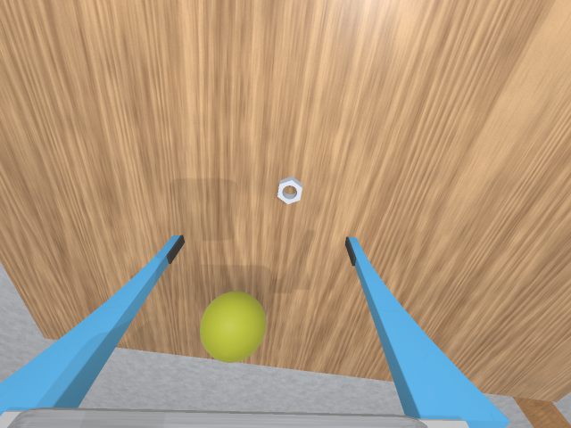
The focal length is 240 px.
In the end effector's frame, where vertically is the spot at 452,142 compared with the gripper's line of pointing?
According to the wrist camera, the spot at 452,142 sits relative to the claw's center line at 4.4cm up.
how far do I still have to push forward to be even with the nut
Looking down the gripper's axis, the fingertips are behind the nut by 6.6cm.
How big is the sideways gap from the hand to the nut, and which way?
The TCP must translate sideways to align with the nut, by 1.8cm to the right.
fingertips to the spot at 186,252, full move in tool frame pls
To bring the fingertips to the spot at 186,252, the gripper must move 9.2cm to the left, 7.1cm down and 7.4cm forward.
